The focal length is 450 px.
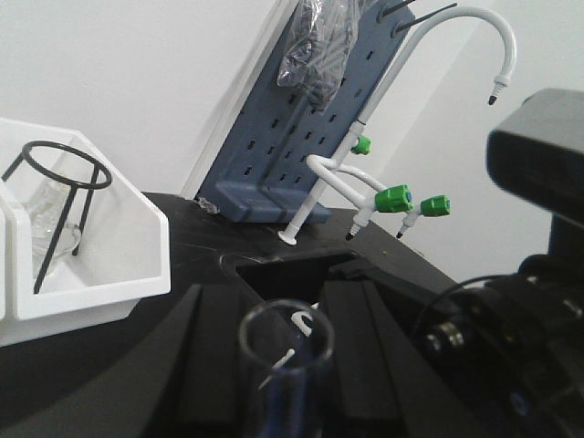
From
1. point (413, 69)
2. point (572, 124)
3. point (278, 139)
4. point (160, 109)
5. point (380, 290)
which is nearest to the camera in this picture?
point (572, 124)

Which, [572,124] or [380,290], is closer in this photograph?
[572,124]

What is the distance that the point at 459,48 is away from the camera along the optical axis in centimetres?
130.4

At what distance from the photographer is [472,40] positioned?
4.196ft

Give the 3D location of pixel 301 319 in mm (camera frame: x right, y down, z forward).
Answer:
(6, 29, 109)

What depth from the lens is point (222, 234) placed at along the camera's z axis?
2.587ft

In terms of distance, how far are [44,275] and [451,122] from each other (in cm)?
120.1

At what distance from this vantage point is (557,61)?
115.3cm

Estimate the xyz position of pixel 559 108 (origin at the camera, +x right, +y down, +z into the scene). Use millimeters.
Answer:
(99, -33, 157)

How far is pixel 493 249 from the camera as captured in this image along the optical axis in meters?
1.261

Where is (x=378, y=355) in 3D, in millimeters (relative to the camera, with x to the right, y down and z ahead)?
(20, 30, 88)

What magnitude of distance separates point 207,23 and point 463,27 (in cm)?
87.3

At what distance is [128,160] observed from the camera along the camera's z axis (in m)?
0.716

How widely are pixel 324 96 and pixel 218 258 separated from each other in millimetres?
365

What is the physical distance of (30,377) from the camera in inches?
14.22

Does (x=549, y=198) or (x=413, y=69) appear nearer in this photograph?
(x=549, y=198)

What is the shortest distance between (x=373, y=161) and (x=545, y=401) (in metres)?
1.236

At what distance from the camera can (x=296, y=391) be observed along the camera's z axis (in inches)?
3.36

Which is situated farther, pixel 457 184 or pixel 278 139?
pixel 457 184

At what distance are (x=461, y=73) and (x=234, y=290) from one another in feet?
4.465

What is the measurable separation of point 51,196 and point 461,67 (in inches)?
47.33

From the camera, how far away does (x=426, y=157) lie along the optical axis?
137.0cm

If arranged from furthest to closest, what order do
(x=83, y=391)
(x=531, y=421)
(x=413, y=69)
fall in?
(x=413, y=69) → (x=531, y=421) → (x=83, y=391)
